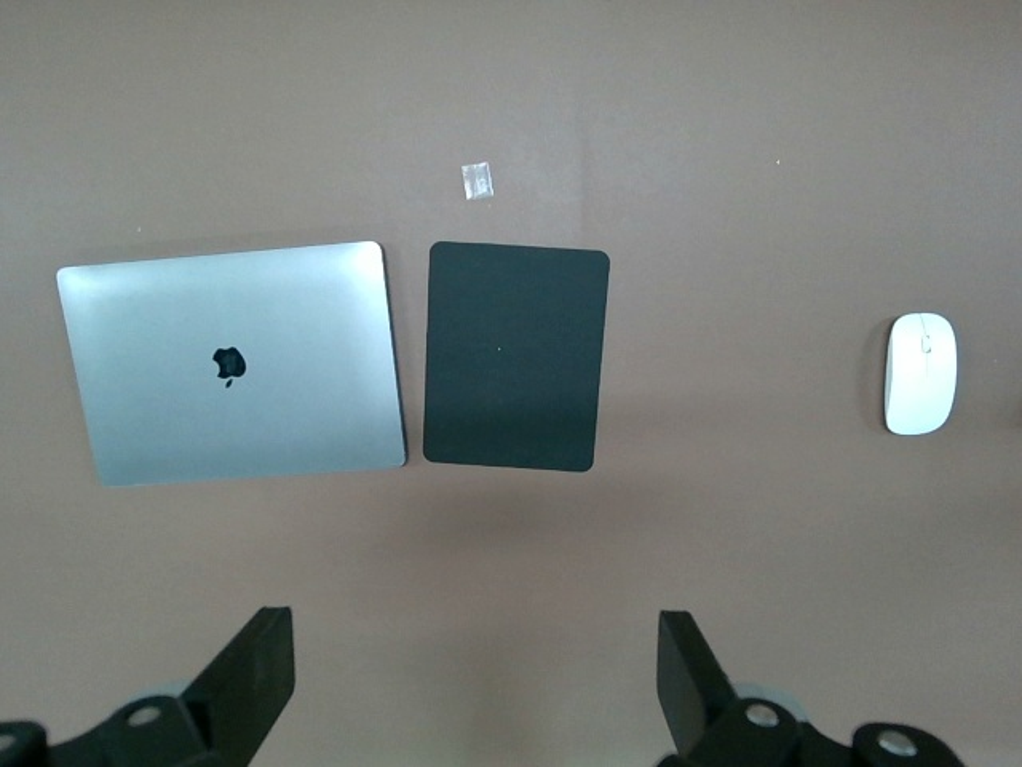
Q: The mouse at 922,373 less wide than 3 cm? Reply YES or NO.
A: NO
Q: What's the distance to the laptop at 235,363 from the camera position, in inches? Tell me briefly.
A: The distance from the camera to the laptop at 235,363 is 22.7 in.
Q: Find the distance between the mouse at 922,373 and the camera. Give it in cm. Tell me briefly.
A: The mouse at 922,373 lies at roughly 55.1 cm from the camera.
